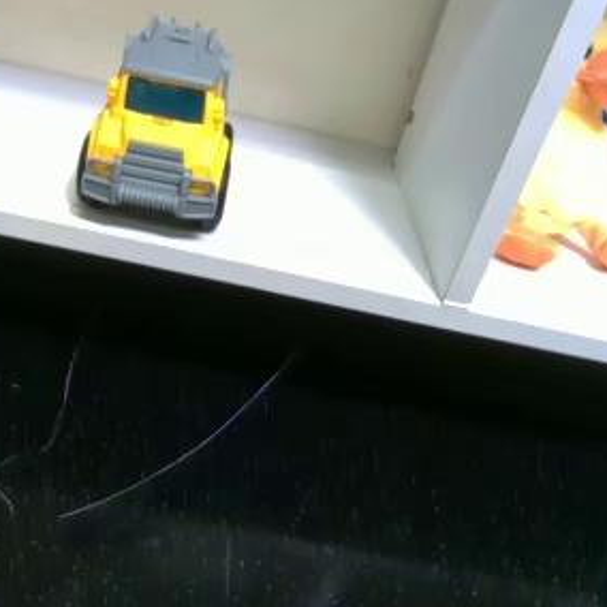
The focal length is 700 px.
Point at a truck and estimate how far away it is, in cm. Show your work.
Location: (154, 154)
Edges: (146, 207), (185, 26)
Size in the image = sqrt((185 - 146)**2 + (207 - 26)**2) = 185 px
Actual size ~ 7.9 cm
Distance = focal length * actual size / size in the image = 700 * 7.9 / 185 = 29.9 cm
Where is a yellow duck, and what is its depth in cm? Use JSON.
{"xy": [569, 191], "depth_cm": 34.9}
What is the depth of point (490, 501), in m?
0.34
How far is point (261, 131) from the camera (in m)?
0.43
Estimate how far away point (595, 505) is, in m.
0.35
